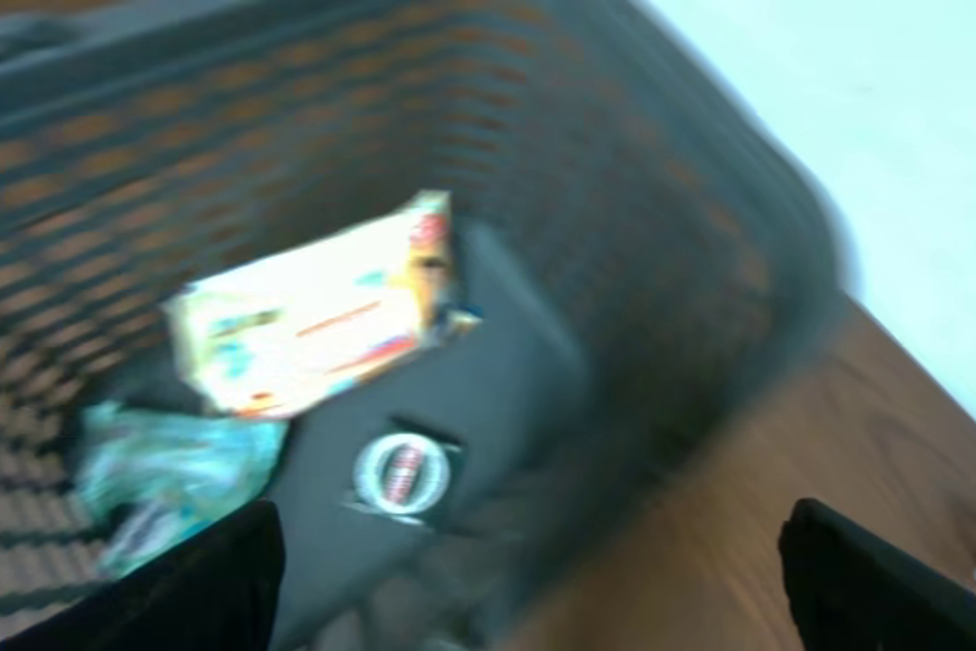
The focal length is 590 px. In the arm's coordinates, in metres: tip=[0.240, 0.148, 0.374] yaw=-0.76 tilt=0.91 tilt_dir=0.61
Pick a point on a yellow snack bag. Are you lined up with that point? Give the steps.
Yellow snack bag: at (311, 317)
Going straight down, the gripper lands at: (400, 576)
Error right in the image ~ -0.081 m
Error up in the image ~ 0.168 m
Image right, in the arm's axes = (cos(yaw), sin(yaw)) = (cos(-0.76), sin(-0.76)) = (0.725, -0.689)
Image up, in the arm's axes = (-sin(yaw), cos(yaw)) = (0.689, 0.725)
Move = error right * image right + error up * image up = -0.081 * (0.725, -0.689) + 0.168 * (0.689, 0.725) = (0.057, 0.178) m
Target = tip + move = (0.240, 0.148) + (0.057, 0.178) = (0.297, 0.326) m
Length of the move = sqrt(0.057**2 + 0.178**2) = 0.187 m
Lined up (within 0.02 m)? 0.187 >= 0.02, so no
